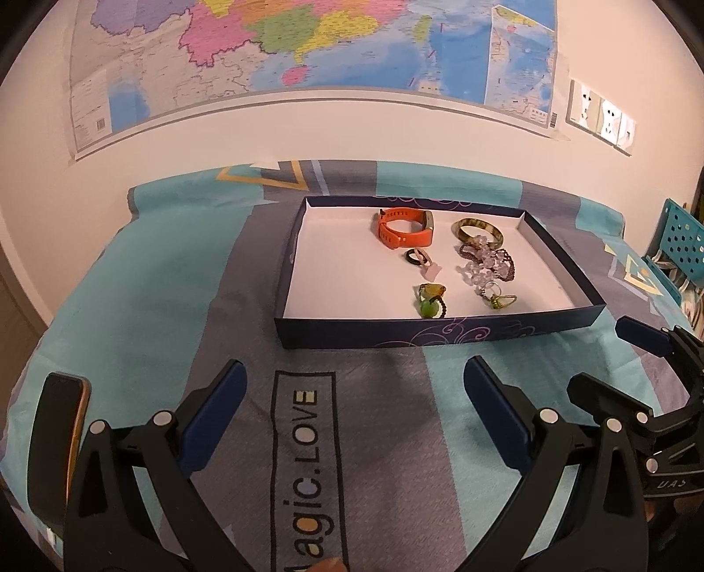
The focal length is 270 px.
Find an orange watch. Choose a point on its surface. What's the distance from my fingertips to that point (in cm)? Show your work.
Where the fingertips would meet: at (353, 354), depth ≈ 13.1 cm
Orange watch: at (394, 239), depth ≈ 26.1 cm
Ahead = object depth − fingertip depth = 26.1 − 13.1 = 13.0 cm
Right of the fingertips ≈ 4.0 cm
Down from the fingertips ≈ -7.9 cm
Distance = √(ahead² + right² + down²) = √(13.0² + 4.0² + (-7.9)²) = 15.7 cm
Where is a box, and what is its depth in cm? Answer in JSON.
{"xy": [346, 288], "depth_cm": 22.6}
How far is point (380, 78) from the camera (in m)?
0.290
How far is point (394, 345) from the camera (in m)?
0.182
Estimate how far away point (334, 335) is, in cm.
17.1
